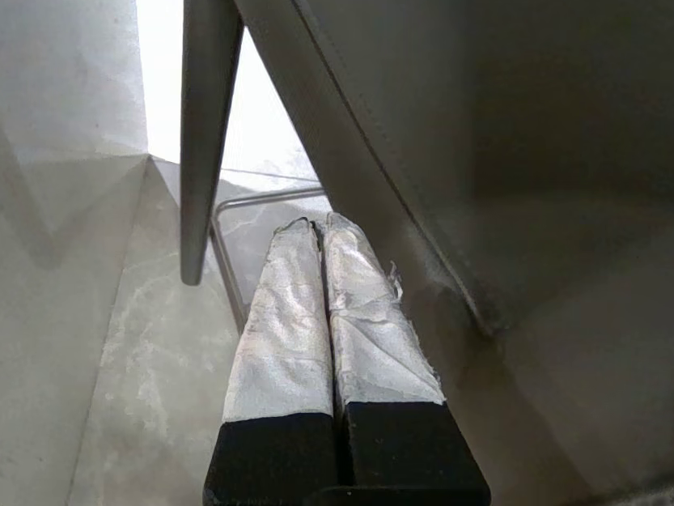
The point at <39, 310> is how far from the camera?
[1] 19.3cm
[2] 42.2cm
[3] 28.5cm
[2] 42.2cm
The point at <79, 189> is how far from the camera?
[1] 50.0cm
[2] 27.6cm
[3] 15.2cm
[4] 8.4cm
[1] 50.0cm
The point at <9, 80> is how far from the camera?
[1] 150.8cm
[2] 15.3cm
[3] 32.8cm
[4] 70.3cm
[3] 32.8cm
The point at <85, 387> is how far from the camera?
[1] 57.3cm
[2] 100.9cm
[1] 57.3cm
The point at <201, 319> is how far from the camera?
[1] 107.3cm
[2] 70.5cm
[2] 70.5cm
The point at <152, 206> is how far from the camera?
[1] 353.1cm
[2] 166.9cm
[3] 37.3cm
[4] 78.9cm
[4] 78.9cm
